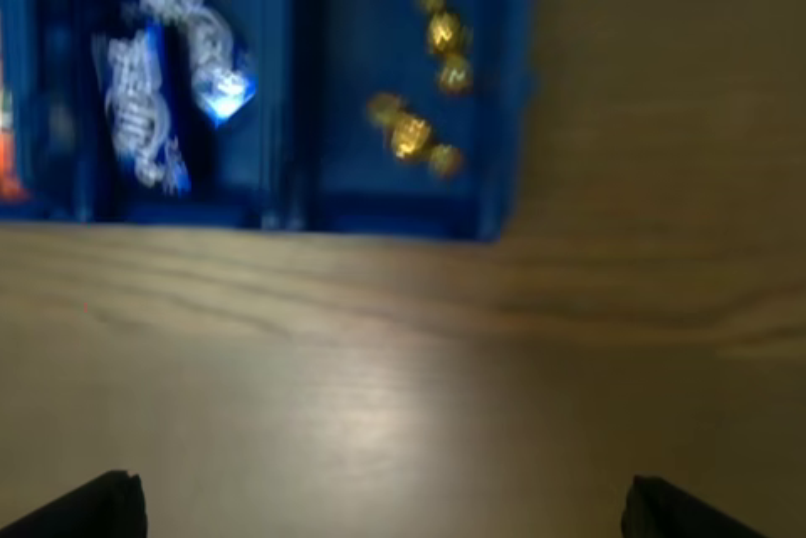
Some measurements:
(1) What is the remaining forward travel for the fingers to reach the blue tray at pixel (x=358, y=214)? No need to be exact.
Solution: Still 0.20 meters.
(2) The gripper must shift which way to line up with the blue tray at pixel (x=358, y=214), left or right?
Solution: For the blue tray at pixel (x=358, y=214), it's left.
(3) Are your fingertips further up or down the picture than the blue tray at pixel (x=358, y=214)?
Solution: The fingertips are further down in the picture.
